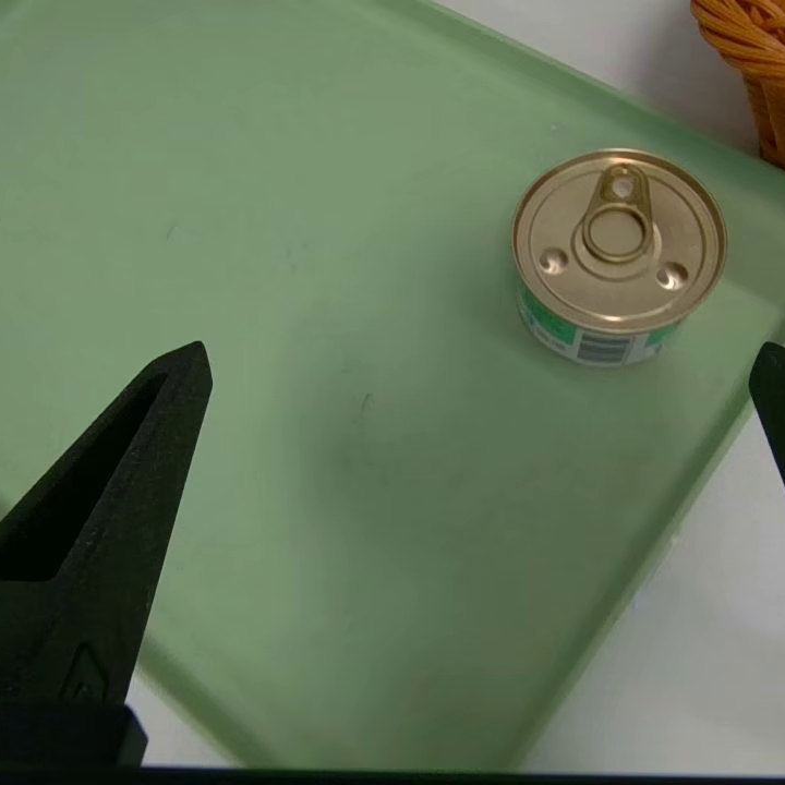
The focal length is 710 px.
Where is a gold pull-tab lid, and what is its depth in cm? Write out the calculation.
Position in the image: (616, 219)
Opposite edges: (584, 214), (650, 214)
Apparent size = 650 - 584 = 66 px
True size: about 2.0 cm
Depth = focal length * true size / apparent size = 710 * 2.0 / 66 = 21.5 cm
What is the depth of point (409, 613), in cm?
23.0
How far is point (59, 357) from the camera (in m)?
0.274
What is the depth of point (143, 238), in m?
0.289
